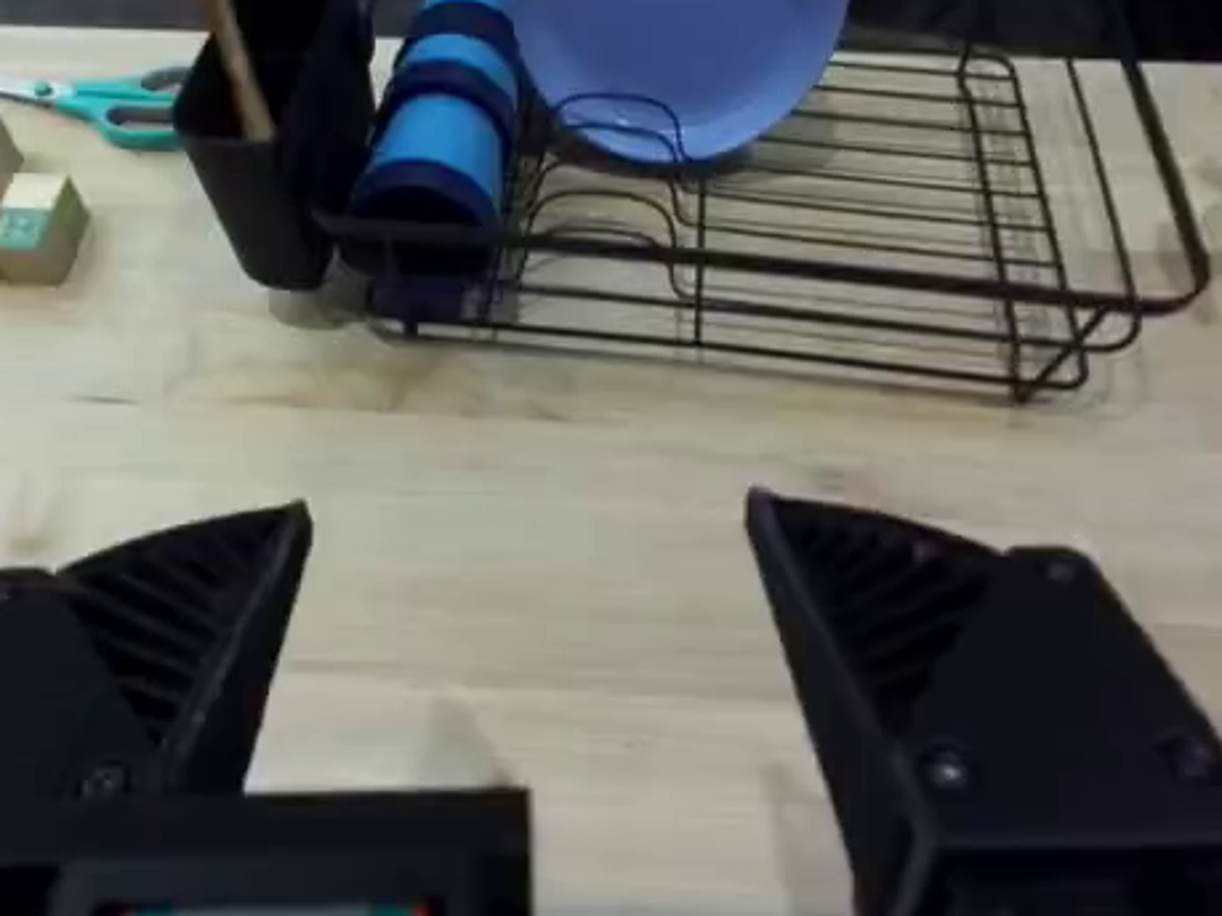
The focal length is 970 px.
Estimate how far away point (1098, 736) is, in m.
0.124
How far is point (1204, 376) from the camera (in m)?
0.506
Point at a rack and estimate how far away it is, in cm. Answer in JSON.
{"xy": [895, 248], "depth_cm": 55.7}
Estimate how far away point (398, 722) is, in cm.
40.9
